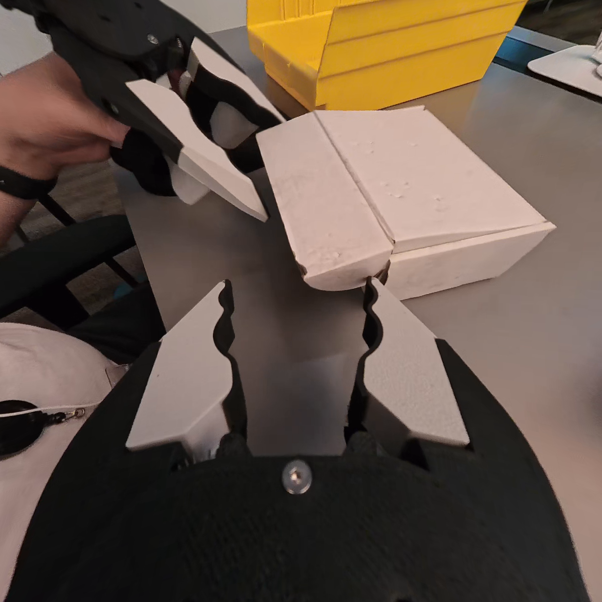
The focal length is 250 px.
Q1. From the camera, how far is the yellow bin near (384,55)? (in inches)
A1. approx. 10.8 inches

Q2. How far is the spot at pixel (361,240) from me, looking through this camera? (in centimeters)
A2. approx. 13.6 centimeters

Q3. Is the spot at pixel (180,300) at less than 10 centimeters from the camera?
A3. no

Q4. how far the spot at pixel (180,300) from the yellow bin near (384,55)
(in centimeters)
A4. approx. 33.4 centimeters

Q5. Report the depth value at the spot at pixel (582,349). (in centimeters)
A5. approx. 16.6 centimeters

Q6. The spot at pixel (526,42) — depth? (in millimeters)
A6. approx. 442 millimeters

